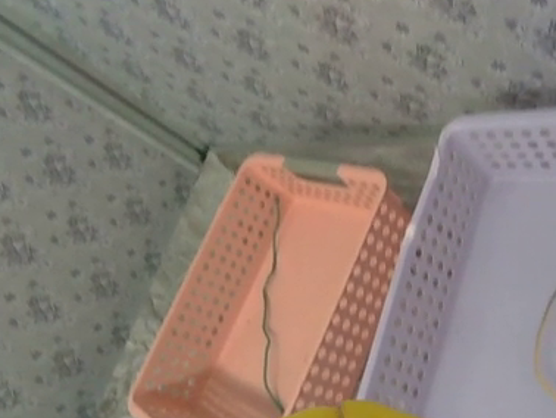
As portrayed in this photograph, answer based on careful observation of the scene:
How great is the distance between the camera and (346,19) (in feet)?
1.603

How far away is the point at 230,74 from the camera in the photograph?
662mm

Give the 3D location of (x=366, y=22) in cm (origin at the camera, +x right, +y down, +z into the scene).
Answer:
(7.6, -15.8, 48.2)

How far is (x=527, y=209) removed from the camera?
0.473 metres

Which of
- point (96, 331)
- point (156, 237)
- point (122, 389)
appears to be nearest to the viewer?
point (122, 389)

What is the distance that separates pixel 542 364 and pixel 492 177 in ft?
0.567

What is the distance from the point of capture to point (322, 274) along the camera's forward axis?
0.602 m

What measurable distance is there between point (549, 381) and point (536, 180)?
172mm

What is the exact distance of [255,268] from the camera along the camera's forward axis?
2.192ft

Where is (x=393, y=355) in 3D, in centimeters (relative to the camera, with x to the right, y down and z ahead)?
(8.8, 11.2, 43.1)

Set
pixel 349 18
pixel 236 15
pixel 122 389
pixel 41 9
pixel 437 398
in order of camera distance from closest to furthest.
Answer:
pixel 437 398
pixel 349 18
pixel 236 15
pixel 41 9
pixel 122 389

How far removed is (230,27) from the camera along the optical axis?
0.572 metres

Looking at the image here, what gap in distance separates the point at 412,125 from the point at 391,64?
110mm

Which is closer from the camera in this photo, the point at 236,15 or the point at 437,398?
the point at 437,398

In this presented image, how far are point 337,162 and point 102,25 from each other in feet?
1.013

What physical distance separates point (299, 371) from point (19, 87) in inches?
19.97

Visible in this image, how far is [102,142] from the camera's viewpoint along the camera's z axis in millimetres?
836

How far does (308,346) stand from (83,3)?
435 mm

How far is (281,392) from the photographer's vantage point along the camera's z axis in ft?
1.871

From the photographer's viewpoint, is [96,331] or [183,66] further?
[96,331]

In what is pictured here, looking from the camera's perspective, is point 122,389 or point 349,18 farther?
point 122,389

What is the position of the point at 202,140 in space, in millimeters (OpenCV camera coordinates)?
(-115, -105, 901)

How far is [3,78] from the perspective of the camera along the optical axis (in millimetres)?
746
